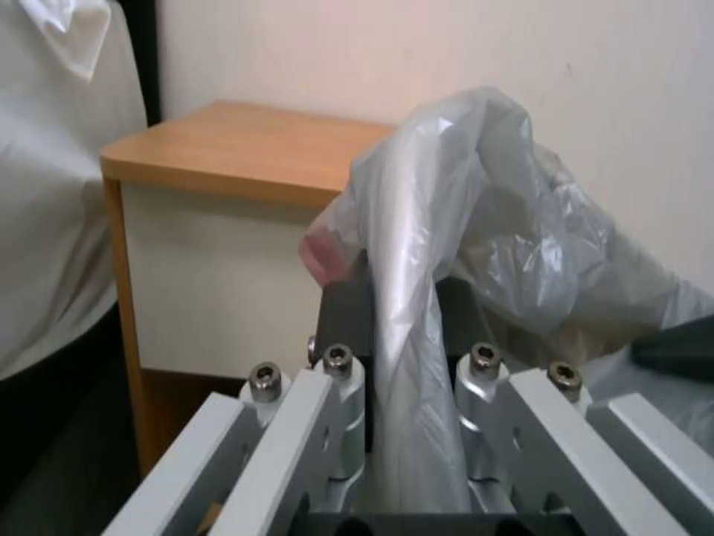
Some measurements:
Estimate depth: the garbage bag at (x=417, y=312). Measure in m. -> 0.099 metres.
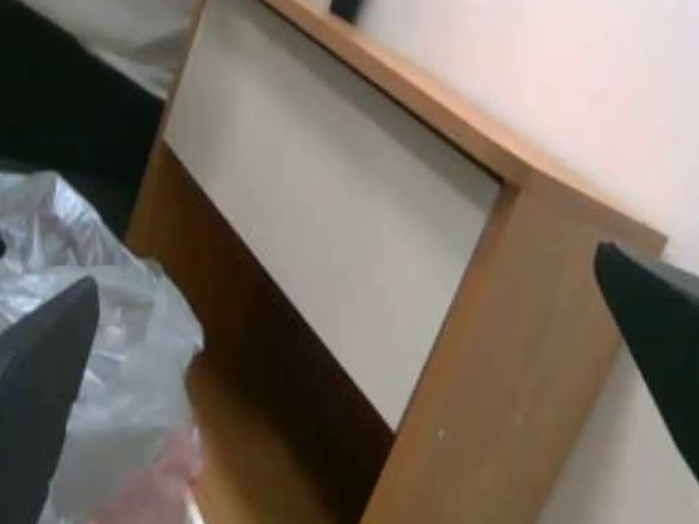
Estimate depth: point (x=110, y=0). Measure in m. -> 0.605 metres.
